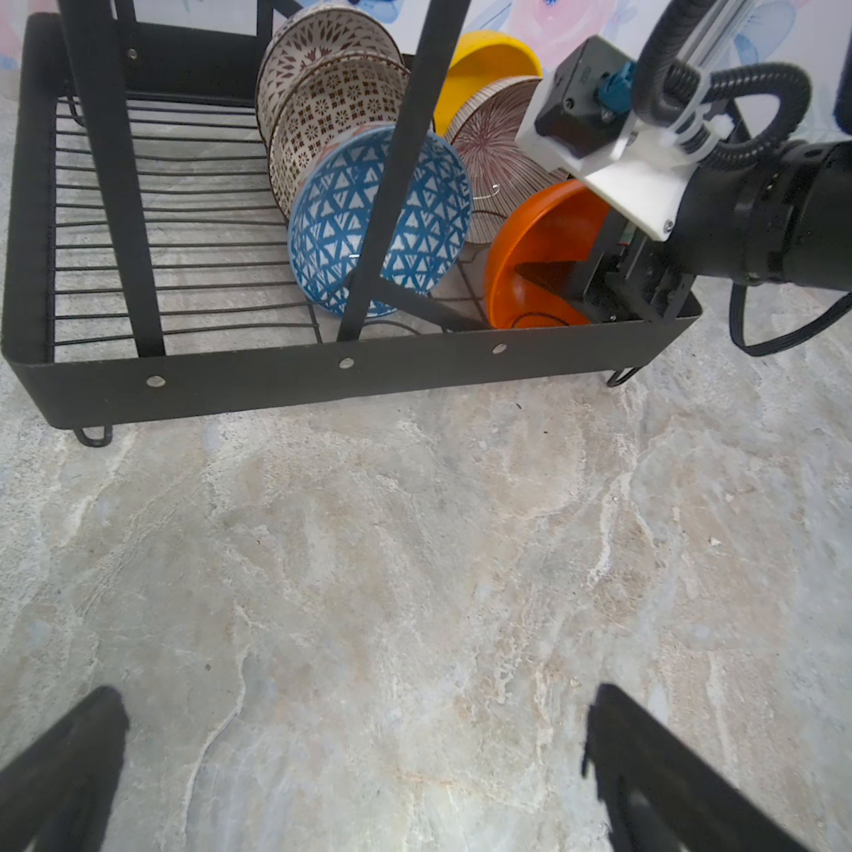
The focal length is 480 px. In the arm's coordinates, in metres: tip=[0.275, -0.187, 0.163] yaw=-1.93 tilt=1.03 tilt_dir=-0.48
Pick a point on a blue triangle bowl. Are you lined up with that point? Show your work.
Blue triangle bowl: pixel (344, 221)
Going straight down, the gripper lands at: (286, 734)
Gap right in the image ~ 0.010 m
Gap up in the image ~ 0.241 m
Image right, in the arm's axes = (cos(yaw), sin(yaw)) = (cos(-1.93), sin(-1.93)) = (-0.352, -0.936)
Image up, in the arm's axes = (-sin(yaw), cos(yaw)) = (0.936, -0.352)
Move = gap right * image right + gap up * image up = 0.010 * (-0.352, -0.936) + 0.241 * (0.936, -0.352) = (0.222, -0.094) m
Goal = tip + move = (0.275, -0.187) + (0.222, -0.094) = (0.497, -0.281) m
Distance to move = sqrt(0.222**2 + (-0.094)**2) = 0.241 m
Lined up (within 0.02 m)? 0.241 >= 0.02, so no
